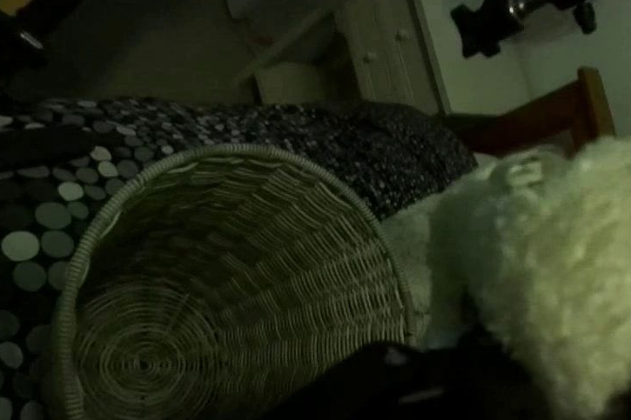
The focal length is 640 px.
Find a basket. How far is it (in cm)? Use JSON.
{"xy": [235, 286], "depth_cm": 68.3}
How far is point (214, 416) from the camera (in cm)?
69.5
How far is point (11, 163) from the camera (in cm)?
64.3
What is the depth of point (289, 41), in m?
1.621
